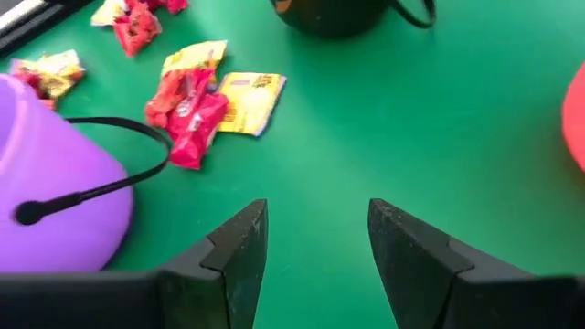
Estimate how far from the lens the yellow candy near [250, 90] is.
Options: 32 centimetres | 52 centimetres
32 centimetres
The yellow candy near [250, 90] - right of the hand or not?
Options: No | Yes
No
